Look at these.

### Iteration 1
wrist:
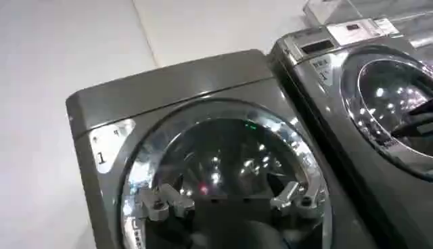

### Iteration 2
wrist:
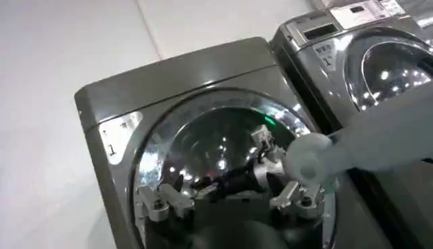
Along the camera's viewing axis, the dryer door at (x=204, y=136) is 642 millimeters out.
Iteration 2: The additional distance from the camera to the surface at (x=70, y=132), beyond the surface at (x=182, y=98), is 607 millimeters.
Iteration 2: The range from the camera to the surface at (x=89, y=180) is 1181 millimeters.
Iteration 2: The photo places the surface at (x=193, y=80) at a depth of 682 millimeters.
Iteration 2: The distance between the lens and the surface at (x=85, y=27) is 1535 millimeters.
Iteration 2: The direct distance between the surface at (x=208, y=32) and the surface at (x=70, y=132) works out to 1135 millimeters.
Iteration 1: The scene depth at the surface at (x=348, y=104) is 836 millimeters.
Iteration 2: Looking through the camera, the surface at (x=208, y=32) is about 1656 millimeters away.
